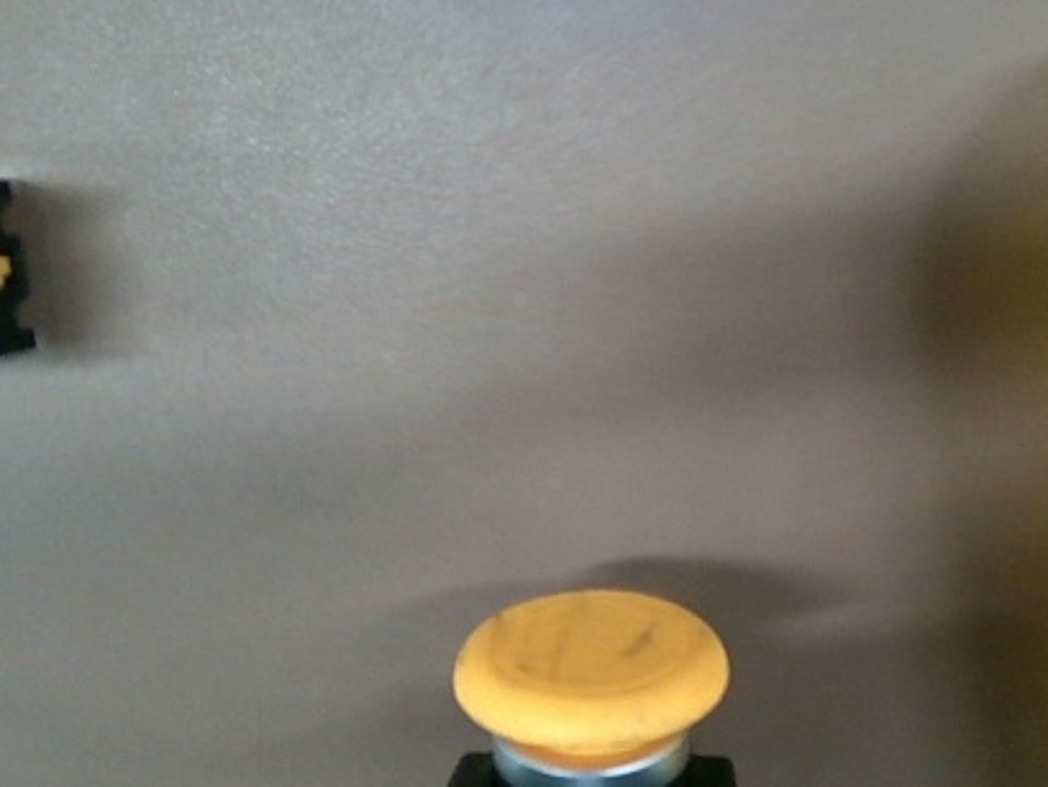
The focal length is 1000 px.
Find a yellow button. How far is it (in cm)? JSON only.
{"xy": [590, 680], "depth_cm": 13.6}
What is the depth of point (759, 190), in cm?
16.3
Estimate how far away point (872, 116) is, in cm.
15.8
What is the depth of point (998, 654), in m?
0.179
